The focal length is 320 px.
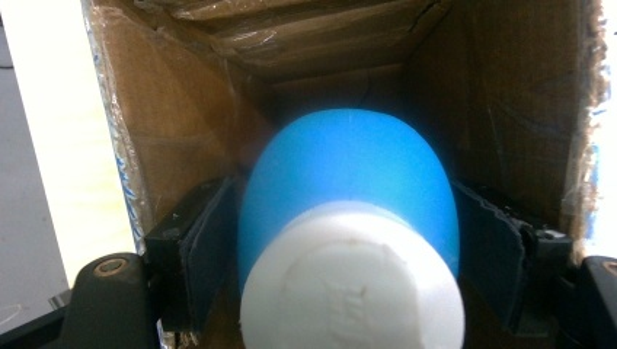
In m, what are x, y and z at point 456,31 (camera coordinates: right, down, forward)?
(0.055, -0.054, 0.118)

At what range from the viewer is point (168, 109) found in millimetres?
90

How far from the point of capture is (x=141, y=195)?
0.076 m

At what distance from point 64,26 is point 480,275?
337mm

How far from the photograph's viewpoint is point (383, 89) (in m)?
0.218

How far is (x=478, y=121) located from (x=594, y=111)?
0.045 m

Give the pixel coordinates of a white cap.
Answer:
[352,284]

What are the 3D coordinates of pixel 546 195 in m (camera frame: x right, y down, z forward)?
(0.049, 0.004, 0.064)

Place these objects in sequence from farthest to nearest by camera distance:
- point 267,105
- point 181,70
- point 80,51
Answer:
1. point 80,51
2. point 267,105
3. point 181,70

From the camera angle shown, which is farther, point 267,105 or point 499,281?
point 267,105

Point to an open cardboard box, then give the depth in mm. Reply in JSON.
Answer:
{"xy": [166, 122], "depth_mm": 89}

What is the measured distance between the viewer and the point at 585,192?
6.5 centimetres

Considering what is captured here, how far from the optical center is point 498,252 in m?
0.070

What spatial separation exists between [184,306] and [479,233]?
70 mm

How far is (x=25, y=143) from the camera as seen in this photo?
985 millimetres

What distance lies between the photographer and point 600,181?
2.51 inches

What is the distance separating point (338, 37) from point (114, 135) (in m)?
0.103

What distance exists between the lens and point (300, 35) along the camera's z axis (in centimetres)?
13.2

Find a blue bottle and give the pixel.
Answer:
[349,166]

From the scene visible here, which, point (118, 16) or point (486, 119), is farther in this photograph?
point (486, 119)
